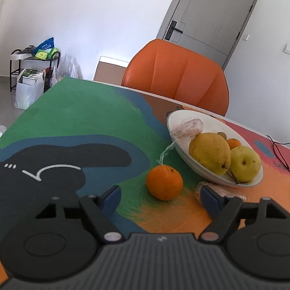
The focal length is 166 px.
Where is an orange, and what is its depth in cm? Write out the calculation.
Position in the image: (165, 182)
Opposite edges: (147, 173), (180, 192)
Size in pixels = sqrt((180 - 147)**2 + (192 - 173)**2) = 38 px
True size ~ 4.3 cm
Depth = focal length * true size / size in pixels = 166 * 4.3 / 38 = 18.8 cm
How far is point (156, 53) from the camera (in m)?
0.61
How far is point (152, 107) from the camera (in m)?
0.38
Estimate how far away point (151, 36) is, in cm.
143.3
